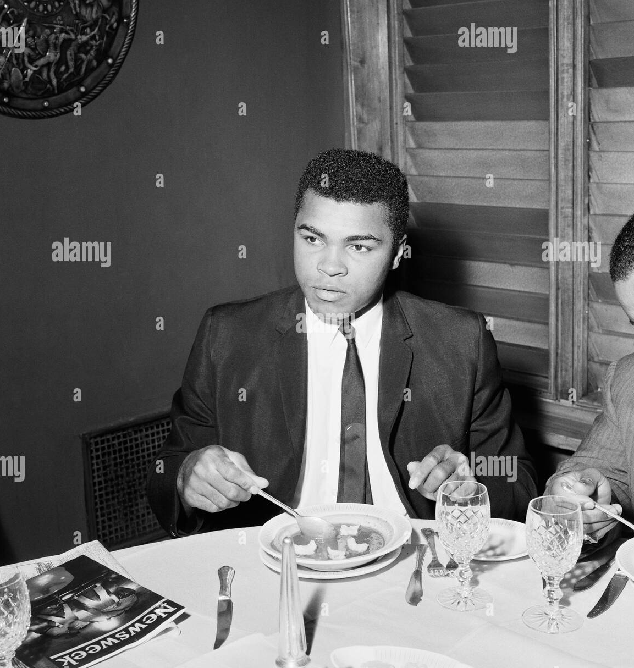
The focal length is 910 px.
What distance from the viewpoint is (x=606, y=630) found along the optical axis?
1.42m

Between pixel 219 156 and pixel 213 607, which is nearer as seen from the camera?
pixel 213 607

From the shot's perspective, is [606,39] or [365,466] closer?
[365,466]

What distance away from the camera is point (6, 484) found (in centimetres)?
314

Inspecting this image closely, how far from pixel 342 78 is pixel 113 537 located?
2.00 m

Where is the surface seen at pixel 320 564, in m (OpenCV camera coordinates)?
(0.01, 0.41, 1.61)

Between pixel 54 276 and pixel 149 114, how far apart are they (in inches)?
27.2

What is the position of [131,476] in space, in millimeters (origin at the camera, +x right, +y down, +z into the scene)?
(-709, 543, 3465)

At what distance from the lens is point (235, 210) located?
3.65 m

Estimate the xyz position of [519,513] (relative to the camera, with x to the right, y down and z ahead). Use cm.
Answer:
(50, 45, 225)

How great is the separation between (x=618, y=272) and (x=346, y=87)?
6.64 feet

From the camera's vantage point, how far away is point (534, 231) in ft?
10.2

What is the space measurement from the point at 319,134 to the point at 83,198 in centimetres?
108

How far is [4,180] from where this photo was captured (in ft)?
9.80

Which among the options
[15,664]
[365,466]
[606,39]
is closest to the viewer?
[15,664]

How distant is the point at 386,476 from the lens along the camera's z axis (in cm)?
231

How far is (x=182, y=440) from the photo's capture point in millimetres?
2352

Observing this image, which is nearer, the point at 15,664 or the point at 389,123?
the point at 15,664

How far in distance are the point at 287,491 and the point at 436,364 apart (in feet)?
1.68

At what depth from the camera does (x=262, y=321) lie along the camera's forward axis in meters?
2.43

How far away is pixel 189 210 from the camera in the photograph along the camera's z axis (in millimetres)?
3512

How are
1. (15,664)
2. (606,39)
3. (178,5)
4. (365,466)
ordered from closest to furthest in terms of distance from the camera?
1. (15,664)
2. (365,466)
3. (606,39)
4. (178,5)

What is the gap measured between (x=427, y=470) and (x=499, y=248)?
1563mm
